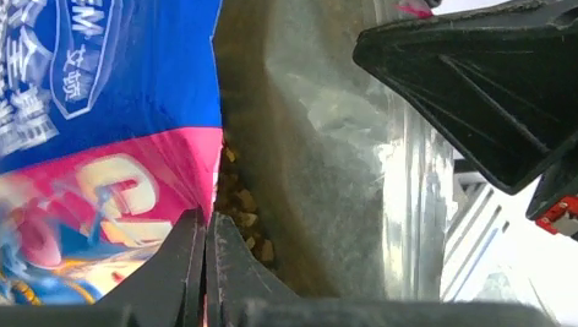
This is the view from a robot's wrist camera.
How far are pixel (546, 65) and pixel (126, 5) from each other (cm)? Roughly 13.0 centimeters
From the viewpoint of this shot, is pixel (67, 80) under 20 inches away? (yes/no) Yes
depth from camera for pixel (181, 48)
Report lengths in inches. Roughly 5.1 inches
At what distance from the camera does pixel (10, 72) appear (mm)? Roughly 181 millimeters
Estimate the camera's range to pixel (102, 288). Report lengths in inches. Roughly 8.8 inches
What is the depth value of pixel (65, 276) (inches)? Roughly 8.9 inches
